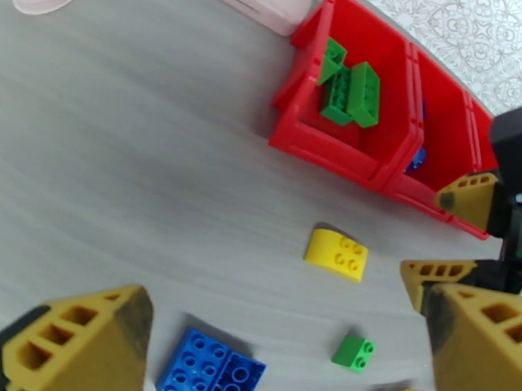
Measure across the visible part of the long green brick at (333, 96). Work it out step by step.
Actual size: about 2.7 cm
Edges: (323, 96), (348, 96)
Size in the image = 348 - 323 = 25 px
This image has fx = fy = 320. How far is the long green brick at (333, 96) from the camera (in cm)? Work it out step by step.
Depth = focal length * actual size / size in the image = 320 * 2.7 / 25 = 34.6 cm
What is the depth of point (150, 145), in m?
0.24
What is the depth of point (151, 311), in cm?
9.2
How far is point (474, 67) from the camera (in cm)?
55.1
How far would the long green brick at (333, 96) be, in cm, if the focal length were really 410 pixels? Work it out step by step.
Depth = focal length * actual size / size in the image = 410 * 2.7 / 25 = 44.3 cm
